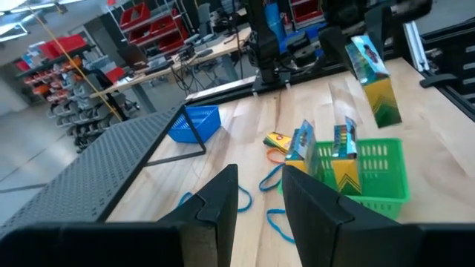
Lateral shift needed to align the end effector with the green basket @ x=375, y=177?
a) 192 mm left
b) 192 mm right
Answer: b
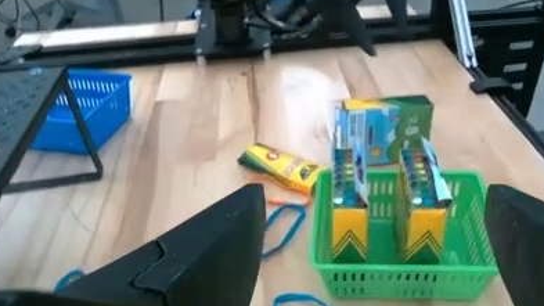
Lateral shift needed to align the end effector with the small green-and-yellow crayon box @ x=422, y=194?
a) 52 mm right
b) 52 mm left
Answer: a
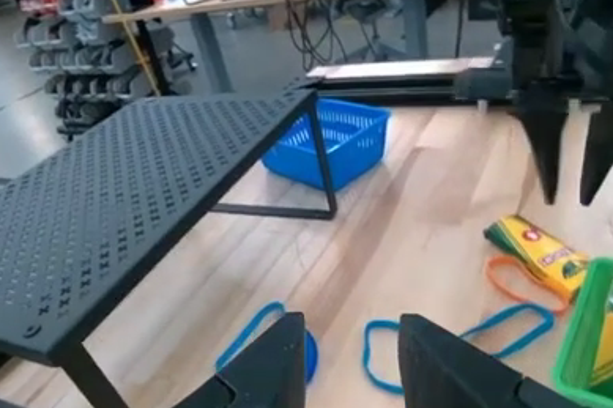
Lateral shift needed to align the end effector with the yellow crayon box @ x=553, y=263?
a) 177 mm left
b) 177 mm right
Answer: b
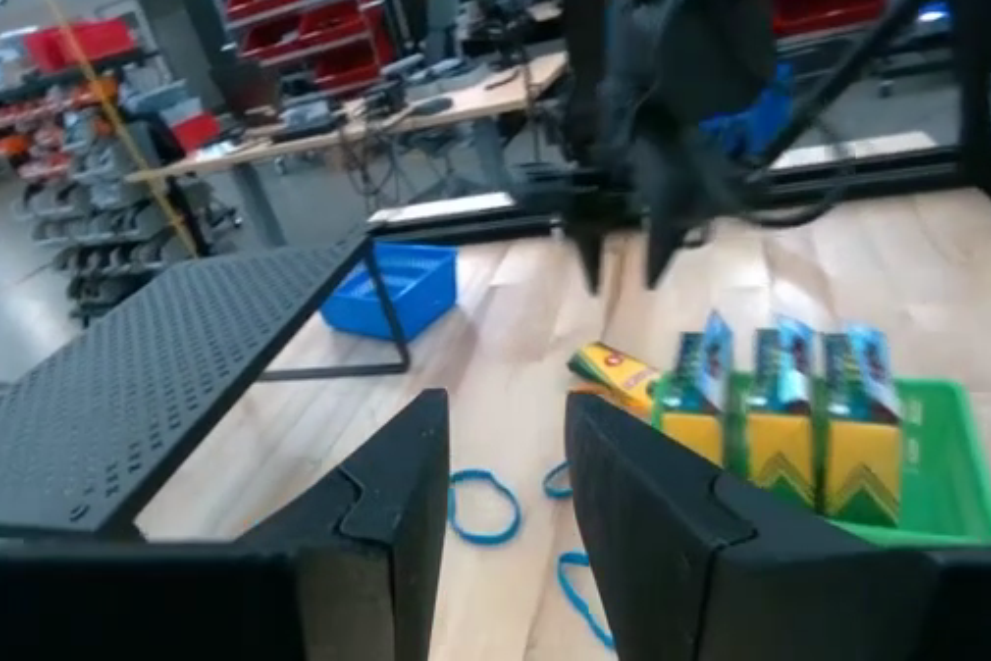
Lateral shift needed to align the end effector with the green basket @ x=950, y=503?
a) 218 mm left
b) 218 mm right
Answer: b
